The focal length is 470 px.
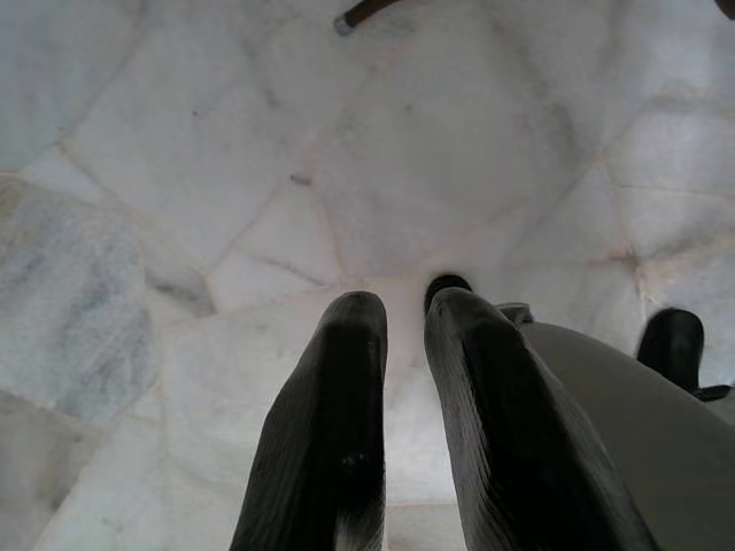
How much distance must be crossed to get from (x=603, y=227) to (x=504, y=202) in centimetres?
13.9

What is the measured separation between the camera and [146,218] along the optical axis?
2.359 feet

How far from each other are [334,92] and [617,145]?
403 millimetres

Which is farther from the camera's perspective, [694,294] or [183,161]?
[183,161]

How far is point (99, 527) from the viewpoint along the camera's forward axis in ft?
2.39

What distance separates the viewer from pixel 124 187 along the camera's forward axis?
726 mm

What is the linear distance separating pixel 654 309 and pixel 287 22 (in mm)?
660

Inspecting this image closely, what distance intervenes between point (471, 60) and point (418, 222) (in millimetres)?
241

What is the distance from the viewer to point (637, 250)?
637 millimetres

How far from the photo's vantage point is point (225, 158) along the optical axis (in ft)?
2.29

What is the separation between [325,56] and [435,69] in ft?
0.53

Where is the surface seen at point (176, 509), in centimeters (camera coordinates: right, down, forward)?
(-29.5, 36.0, 71.3)

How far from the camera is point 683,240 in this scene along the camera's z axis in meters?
0.63

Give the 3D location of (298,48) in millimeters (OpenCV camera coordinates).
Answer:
(-104, -330, 683)

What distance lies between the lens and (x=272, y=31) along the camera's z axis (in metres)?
0.69

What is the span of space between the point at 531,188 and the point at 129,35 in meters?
0.67

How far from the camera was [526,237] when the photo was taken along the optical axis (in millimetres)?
650

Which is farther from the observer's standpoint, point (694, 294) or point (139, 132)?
point (139, 132)

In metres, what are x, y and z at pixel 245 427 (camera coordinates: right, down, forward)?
(-0.185, 0.230, 0.699)

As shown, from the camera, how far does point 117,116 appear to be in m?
0.73
